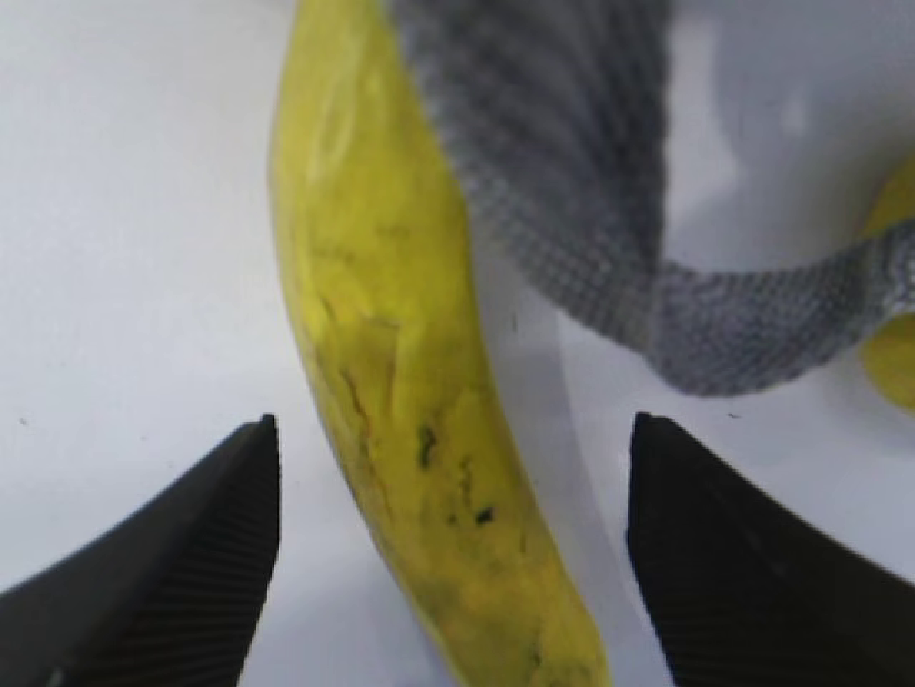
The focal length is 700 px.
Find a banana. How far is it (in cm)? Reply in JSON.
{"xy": [373, 244], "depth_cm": 11.5}
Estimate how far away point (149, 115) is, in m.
0.144
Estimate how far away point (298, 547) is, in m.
0.171
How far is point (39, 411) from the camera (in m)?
0.152
